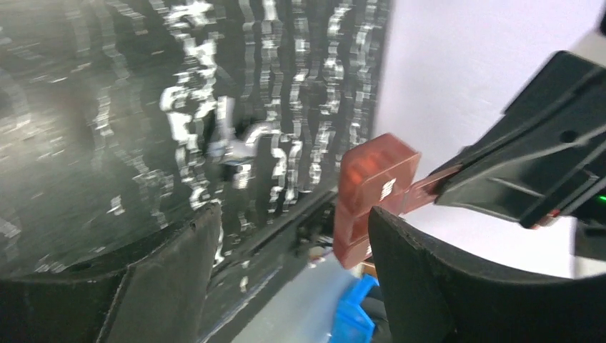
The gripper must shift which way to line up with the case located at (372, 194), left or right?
right
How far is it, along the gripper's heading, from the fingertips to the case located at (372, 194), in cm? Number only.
0.6
